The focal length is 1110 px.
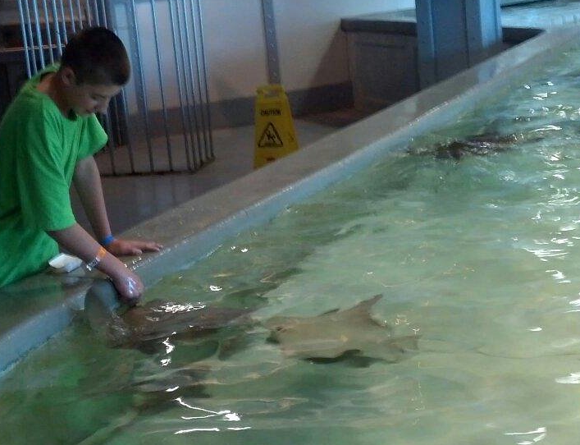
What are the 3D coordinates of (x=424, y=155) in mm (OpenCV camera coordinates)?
(698, -346, 5796)

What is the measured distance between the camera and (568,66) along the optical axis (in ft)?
28.0

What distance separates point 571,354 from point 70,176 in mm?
1773

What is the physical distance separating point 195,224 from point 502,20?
7543 mm

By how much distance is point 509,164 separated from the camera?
551 centimetres

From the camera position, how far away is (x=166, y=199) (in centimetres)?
852

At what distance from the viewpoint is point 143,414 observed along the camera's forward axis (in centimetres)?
289

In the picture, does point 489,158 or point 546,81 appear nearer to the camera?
point 489,158

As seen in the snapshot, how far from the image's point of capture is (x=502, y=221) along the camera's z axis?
14.8ft

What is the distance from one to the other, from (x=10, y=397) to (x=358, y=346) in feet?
3.30

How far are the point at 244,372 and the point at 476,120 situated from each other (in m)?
3.92

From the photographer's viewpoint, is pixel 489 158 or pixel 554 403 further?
pixel 489 158

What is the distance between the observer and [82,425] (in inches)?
112

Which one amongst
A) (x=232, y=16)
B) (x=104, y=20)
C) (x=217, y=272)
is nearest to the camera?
(x=217, y=272)

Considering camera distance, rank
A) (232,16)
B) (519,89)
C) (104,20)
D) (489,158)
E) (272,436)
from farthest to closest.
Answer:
(232,16), (104,20), (519,89), (489,158), (272,436)

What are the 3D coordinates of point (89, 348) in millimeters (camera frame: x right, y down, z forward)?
(-608, 381, 3339)

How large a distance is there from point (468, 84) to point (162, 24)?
534cm

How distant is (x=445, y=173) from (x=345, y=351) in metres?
2.36

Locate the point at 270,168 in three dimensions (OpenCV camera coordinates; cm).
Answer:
(-9, -25, 524)

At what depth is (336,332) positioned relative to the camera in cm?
339

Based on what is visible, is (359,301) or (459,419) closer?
(459,419)

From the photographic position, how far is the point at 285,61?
41.2 ft

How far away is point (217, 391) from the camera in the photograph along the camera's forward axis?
301 centimetres
